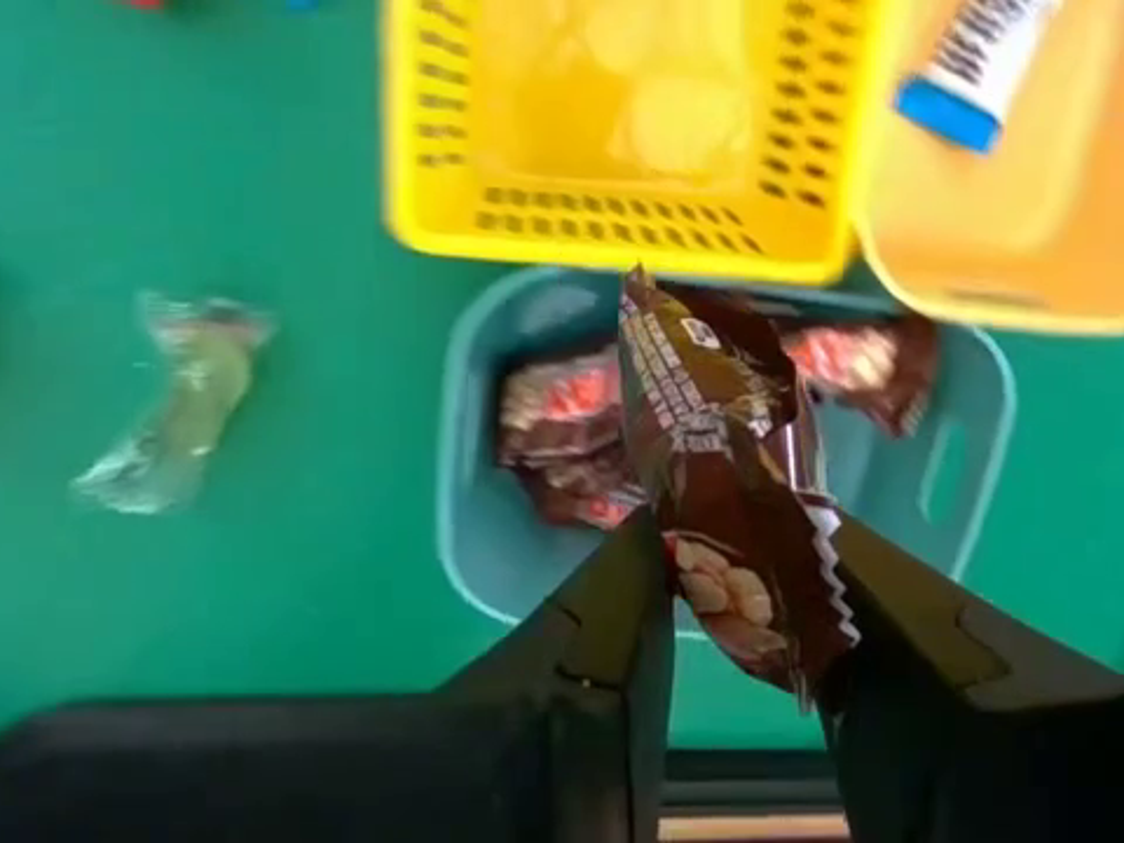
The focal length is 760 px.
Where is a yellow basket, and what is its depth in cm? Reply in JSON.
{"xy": [621, 132], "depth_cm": 23.0}
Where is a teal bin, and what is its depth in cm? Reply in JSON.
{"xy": [914, 483], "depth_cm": 25.2}
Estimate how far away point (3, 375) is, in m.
0.235
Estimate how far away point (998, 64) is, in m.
0.226
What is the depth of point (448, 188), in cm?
20.0
